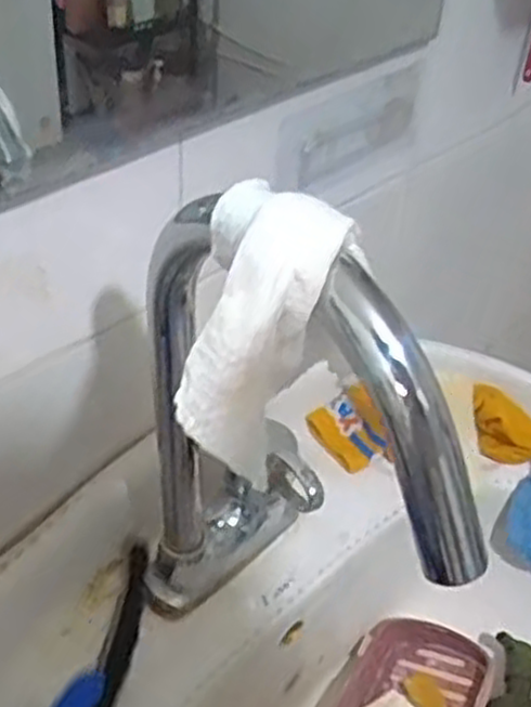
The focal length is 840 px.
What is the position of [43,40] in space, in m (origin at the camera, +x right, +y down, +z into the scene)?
(-0.588, -0.831, 2.179)

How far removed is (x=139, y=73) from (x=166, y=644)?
2245 millimetres

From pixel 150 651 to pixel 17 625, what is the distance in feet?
0.27

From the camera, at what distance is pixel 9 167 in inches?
17.45

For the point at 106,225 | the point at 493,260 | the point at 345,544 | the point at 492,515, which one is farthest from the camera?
the point at 493,260

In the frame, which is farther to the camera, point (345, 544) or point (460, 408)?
point (460, 408)

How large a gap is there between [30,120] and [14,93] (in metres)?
0.09

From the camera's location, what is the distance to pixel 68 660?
20.68 inches

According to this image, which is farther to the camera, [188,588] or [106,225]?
[188,588]

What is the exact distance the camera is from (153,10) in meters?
2.40

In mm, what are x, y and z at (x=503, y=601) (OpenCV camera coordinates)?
(185, 192, 661)

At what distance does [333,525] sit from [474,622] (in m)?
0.16

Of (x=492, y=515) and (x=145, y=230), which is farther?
(x=492, y=515)

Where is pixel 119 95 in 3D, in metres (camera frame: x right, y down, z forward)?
(-0.450, -0.797, 2.546)

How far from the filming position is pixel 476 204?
1454mm

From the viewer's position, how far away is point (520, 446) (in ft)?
2.15

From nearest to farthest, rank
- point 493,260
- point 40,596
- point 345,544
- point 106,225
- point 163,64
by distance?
point 106,225, point 40,596, point 345,544, point 493,260, point 163,64

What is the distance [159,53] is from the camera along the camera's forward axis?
2468 millimetres

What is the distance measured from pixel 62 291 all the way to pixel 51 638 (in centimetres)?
22.5

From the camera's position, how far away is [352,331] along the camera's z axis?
0.933 feet

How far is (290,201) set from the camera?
0.968ft

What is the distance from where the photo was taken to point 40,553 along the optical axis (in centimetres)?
51.8

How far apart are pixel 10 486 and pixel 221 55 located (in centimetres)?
236.7
